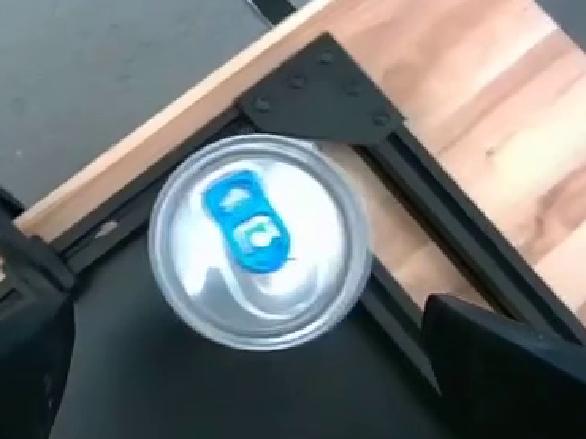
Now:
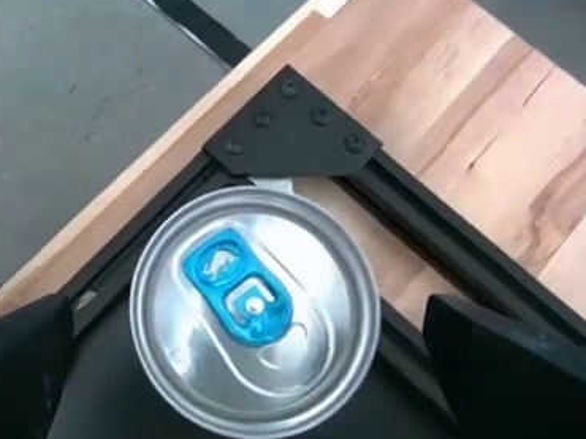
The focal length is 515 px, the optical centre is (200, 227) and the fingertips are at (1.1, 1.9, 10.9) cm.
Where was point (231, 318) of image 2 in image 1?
[238, 246]
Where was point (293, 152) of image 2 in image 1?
[320, 117]
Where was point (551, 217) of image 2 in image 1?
[558, 212]
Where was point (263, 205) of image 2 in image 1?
[281, 154]
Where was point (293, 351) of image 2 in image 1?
[288, 281]
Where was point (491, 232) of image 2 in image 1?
[497, 218]
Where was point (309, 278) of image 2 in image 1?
[310, 223]
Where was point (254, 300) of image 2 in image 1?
[260, 234]
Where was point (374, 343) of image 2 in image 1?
[357, 281]
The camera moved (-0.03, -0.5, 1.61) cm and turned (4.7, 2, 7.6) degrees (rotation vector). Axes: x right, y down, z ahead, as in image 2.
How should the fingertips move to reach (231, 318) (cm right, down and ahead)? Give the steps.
Match in image 1: (238, 246)
Lens distortion: small
Corrected for the turn = (238, 246) rotated by (-4.7, -2, -7.6) degrees = (225, 284)
Shift in y = 284 - 318 = -34 px
Pixels from centre = 284 - 227 = 57 px
Depth = (focal length * move down - pixels from centre * move ahead) / shift = (515 * (-0.5) - 57 * 1.61) / (-34) = (-257.5 - 91.77) / (-34) = -349.27 / (-34) = 10.3 cm
Right of the camera = (x - centre x) * depth / focal length = (231 - 200) * 10.3 / 515 = 0.6 cm
Down from the camera = (y - centre y) * depth / focal length = (318 - 227) * 10.3 / 515 = 1.8 cm
From the fingertips = (right, down, depth) - fingertips = (0.6, 1.8, 10.3) - (1.1, 1.9, 10.9) = (-0.5, -0.1, -0.6) cm
Would closing now pinch that exact spot? yes
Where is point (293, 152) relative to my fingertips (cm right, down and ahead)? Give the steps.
Match in image 1: (320, 117)
Lens distortion: small
Corrected for the turn = (320, 117) rotated by (-4.7, -2, -7.6) degrees = (287, 148)
Shift in x = 287 - 293 = -6 px, too small to triangulate
Depth by eye ~ 23.5 cm
Right of the camera = (x - centre x) * depth / focal length = (293 - 200) * 23.5 / 515 = 4.2 cm
Down from the camera = (y - centre y) * depth / focal length = (152 - 227) * 23.5 / 515 = -3.4 cm
From the fingertips = (right, down, depth) - fingertips = (4.2, -3.4, 23.5) - (1.1, 1.9, 10.9) = (3.1, -5.3, 12.6) cm
Would closing now pinch that exact spot? no
